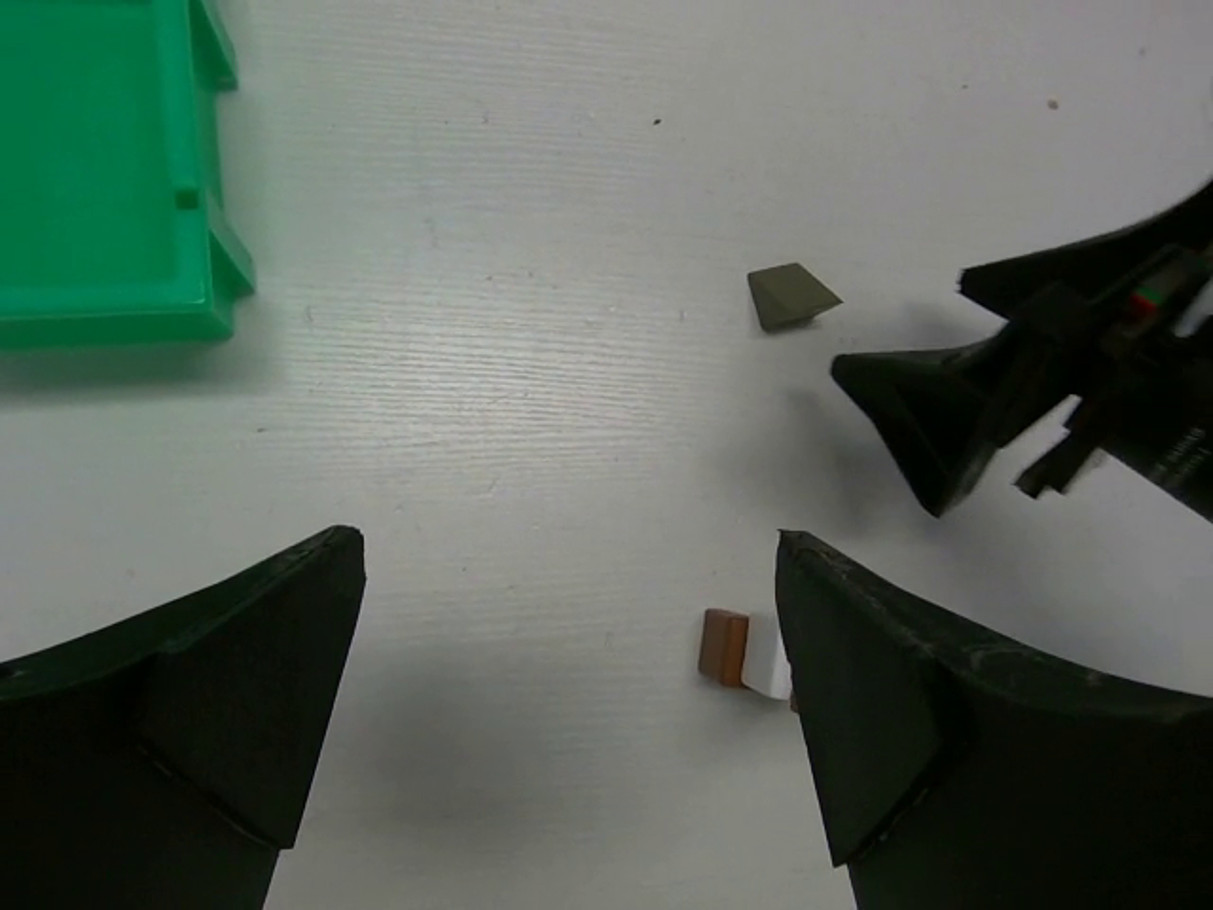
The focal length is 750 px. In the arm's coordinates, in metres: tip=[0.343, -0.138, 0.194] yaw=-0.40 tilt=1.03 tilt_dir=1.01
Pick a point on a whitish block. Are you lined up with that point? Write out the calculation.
Whitish block: at (768, 662)
Going straight down, the gripper lands at: (477, 552)
Gap right in the image ≈ 0.108 m
Gap up in the image ≈ -0.043 m
Image right, in the arm's axes = (cos(yaw), sin(yaw)) = (cos(-0.40), sin(-0.40)) = (0.921, -0.389)
Image up, in the arm's axes = (-sin(yaw), cos(yaw)) = (0.389, 0.921)
Move = gap right × image right + gap up × image up = 0.108 × (0.921, -0.389) + (-0.043) × (0.389, 0.921) = (0.083, -0.082) m
Goal = tip + move = (0.343, -0.138) + (0.083, -0.082) = (0.426, -0.220) m
Length of the move = √(0.083² + (-0.082)²) = 0.117 m
Lined up (within 0.02 m)? 0.117 ≥ 0.02, so no
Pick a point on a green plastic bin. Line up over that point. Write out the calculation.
Green plastic bin: at (105, 171)
Going straight down, the gripper lands at: (477, 552)
Gap right in the image ≈ -0.156 m
Gap up in the image ≈ 0.156 m
Image right, in the arm's axes = (cos(yaw), sin(yaw)) = (cos(-0.40), sin(-0.40)) = (0.921, -0.389)
Image up, in the arm's axes = (-sin(yaw), cos(yaw)) = (0.389, 0.921)
Move = gap right × image right + gap up × image up = -0.156 × (0.921, -0.389) + 0.156 × (0.389, 0.921) = (-0.083, 0.204) m
Goal = tip + move = (0.343, -0.138) + (-0.083, 0.204) = (0.260, 0.066) m
Length of the move = √((-0.083)² + 0.204²) = 0.220 m
Lined up to begin with (within 0.02 m)? 0.220 ≥ 0.02, so no
